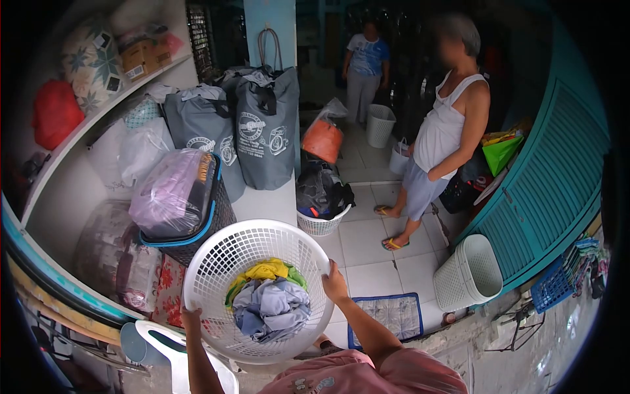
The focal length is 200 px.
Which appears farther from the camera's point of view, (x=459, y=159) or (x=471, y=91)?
(x=459, y=159)

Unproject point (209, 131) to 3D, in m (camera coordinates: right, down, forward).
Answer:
(-0.444, -0.302, 0.784)

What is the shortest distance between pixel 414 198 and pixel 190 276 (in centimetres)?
106.7

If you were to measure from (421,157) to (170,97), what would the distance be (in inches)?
47.16

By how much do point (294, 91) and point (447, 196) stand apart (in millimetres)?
1556

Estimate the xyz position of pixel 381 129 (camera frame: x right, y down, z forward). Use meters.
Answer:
(0.756, -0.725, 1.921)

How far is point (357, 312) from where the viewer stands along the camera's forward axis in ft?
1.32

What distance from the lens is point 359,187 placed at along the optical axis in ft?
5.84

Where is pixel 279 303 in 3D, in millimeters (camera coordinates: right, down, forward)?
(-104, 370, 638)

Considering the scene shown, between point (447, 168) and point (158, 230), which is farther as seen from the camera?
point (447, 168)

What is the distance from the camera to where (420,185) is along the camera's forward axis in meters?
0.90

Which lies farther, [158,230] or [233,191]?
[233,191]

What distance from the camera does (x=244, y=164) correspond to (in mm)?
1033

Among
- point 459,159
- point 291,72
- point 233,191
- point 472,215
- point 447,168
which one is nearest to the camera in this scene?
point 459,159

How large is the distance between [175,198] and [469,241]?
5.303ft

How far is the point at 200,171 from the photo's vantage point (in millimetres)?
648

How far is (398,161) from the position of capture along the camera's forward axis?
177.1 centimetres

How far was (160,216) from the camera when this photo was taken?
460mm

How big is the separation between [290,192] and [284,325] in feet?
2.46

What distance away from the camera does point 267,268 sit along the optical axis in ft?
2.33

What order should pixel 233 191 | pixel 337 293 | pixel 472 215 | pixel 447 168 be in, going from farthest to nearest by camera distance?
pixel 472 215 > pixel 233 191 > pixel 447 168 > pixel 337 293

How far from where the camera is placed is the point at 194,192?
0.57 meters

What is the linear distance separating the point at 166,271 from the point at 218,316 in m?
0.33
